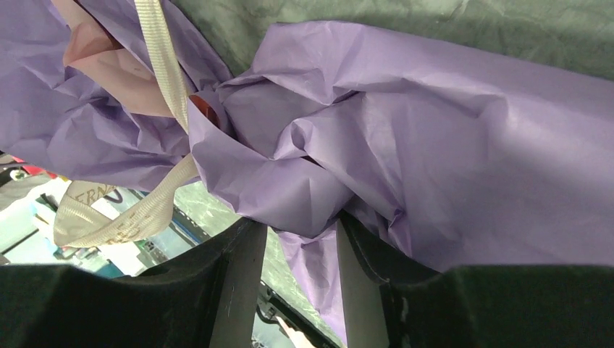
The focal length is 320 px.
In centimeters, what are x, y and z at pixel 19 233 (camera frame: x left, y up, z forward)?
(237.5, -49.6, 252.2)

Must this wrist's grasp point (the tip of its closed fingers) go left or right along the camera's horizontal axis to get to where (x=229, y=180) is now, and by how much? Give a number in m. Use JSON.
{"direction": "left", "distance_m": 0.026}

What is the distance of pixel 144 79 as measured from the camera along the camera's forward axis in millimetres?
133

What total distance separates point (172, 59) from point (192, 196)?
0.24m

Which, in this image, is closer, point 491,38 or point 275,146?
point 491,38

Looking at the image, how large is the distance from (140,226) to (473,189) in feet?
0.46

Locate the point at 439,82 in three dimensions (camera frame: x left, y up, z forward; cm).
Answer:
(-3.0, 2.1, 7.4)

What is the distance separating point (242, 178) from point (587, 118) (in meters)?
0.10

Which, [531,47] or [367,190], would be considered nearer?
[531,47]

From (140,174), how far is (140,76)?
4.8 centimetres

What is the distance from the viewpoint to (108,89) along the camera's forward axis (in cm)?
12.9

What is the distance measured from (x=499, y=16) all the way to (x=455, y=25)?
0.01 meters

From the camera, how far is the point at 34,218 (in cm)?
261.5

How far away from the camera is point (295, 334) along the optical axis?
15.89 inches

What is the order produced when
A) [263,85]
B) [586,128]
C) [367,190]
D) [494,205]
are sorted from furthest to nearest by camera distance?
1. [263,85]
2. [367,190]
3. [494,205]
4. [586,128]

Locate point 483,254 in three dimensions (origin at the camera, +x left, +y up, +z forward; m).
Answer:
(-0.049, -0.024, 0.090)

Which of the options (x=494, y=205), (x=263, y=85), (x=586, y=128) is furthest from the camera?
(x=263, y=85)

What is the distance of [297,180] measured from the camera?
0.354 ft

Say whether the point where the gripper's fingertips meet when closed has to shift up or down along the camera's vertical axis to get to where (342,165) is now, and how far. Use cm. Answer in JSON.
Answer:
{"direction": "up", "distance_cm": 2.1}

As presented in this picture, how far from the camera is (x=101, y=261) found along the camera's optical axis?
2.50 m

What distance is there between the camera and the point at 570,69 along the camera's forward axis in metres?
0.07

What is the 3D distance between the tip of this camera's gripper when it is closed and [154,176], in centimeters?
7.6

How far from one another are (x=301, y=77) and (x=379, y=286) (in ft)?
0.24

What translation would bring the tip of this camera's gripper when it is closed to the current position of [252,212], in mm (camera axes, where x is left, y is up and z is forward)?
(16, 4, -35)

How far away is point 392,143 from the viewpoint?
0.315 ft

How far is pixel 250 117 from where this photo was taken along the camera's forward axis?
127 mm

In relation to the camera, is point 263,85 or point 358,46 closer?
point 358,46
